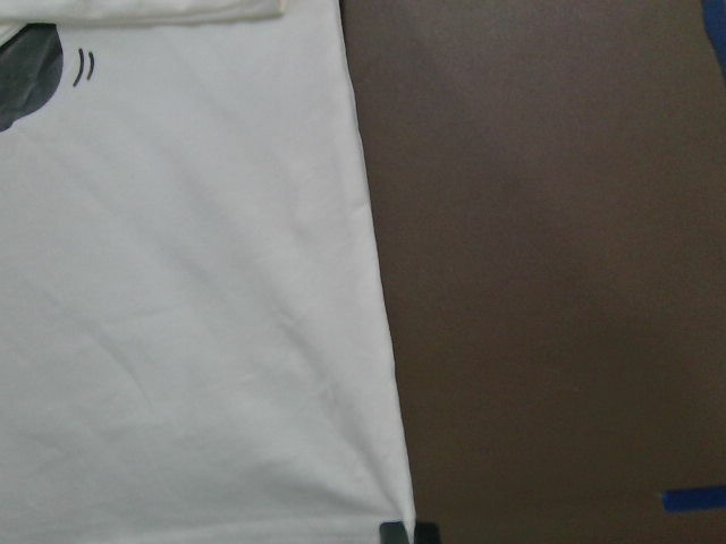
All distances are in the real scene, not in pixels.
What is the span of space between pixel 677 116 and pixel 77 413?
0.34 m

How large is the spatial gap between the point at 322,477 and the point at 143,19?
262mm

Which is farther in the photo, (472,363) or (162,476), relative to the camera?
(162,476)

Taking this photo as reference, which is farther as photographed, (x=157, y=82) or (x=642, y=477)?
(x=157, y=82)

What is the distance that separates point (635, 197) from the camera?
0.24 m

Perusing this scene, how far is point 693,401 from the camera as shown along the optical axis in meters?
0.23

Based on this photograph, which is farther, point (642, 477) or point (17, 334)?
point (17, 334)

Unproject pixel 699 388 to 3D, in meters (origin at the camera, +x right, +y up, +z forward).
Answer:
(0.149, -0.052, 0.232)

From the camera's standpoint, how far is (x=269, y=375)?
0.897 ft

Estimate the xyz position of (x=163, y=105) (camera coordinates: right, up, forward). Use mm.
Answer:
(-109, 89, 284)

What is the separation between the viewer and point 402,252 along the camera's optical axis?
0.851 ft

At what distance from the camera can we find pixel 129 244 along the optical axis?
290 millimetres

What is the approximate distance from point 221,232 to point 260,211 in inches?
0.96

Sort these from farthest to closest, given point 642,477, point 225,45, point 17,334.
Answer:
point 17,334 → point 225,45 → point 642,477

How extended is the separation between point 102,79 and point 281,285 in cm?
15.6

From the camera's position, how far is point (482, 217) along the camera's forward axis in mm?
251

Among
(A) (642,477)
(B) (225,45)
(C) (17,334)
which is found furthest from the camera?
(C) (17,334)

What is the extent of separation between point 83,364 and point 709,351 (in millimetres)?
319

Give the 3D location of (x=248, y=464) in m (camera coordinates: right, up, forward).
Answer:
(-0.060, -0.102, 0.275)

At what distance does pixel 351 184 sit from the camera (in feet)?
0.86

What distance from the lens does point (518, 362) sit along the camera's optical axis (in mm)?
248

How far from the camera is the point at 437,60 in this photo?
25.5 cm

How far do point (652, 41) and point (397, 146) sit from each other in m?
0.12
